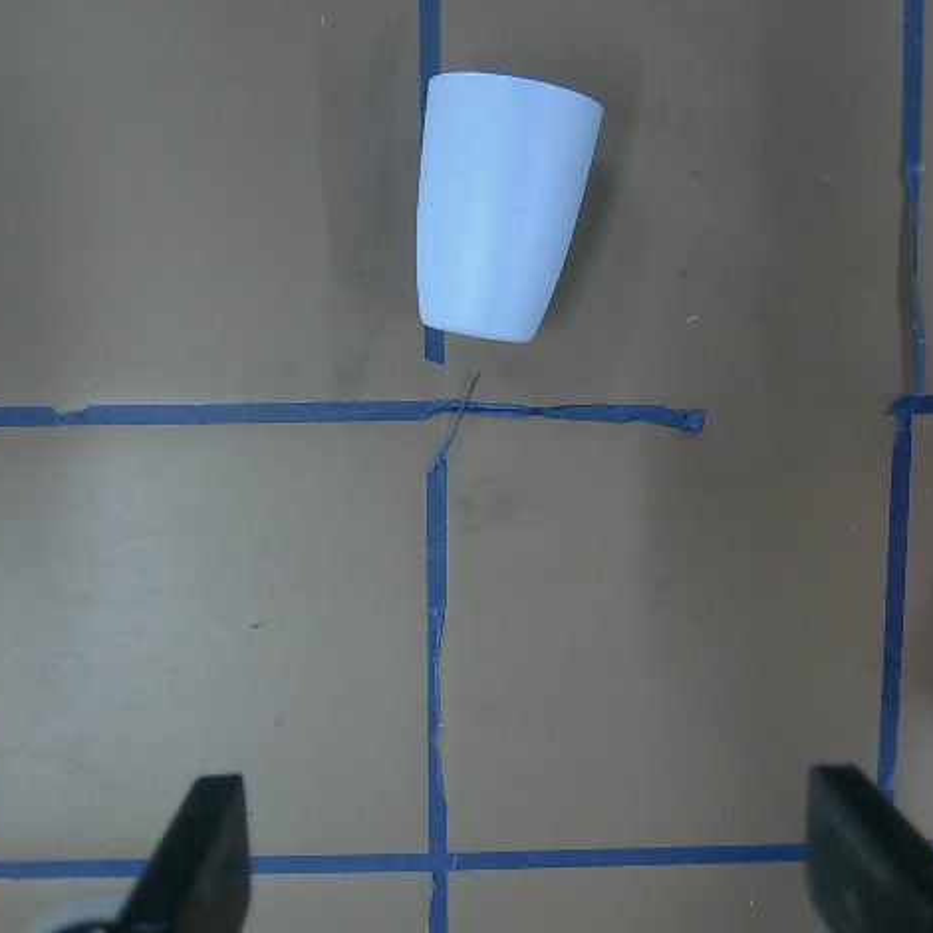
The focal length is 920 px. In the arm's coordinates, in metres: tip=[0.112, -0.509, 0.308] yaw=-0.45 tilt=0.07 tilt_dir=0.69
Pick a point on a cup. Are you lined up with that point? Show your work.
Cup: pixel (509, 139)
Spot straight below the gripper: (464, 552)
Error right in the image ≈ 0.020 m
Error up in the image ≈ 0.183 m
Image right, in the arm's axes = (cos(yaw), sin(yaw)) = (cos(-0.45), sin(-0.45)) = (0.900, -0.435)
Image up, in the arm's axes = (-sin(yaw), cos(yaw)) = (0.435, 0.900)
Move = error right × image right + error up × image up = 0.020 × (0.900, -0.435) + 0.183 × (0.435, 0.900) = (0.098, 0.156) m
Goal = tip + move = (0.112, -0.509) + (0.098, 0.156) = (0.210, -0.353) m
Distance to move = √(0.098² + 0.156²) = 0.184 m
Lined up (within 0.02 m)? 0.184 ≥ 0.02, so no
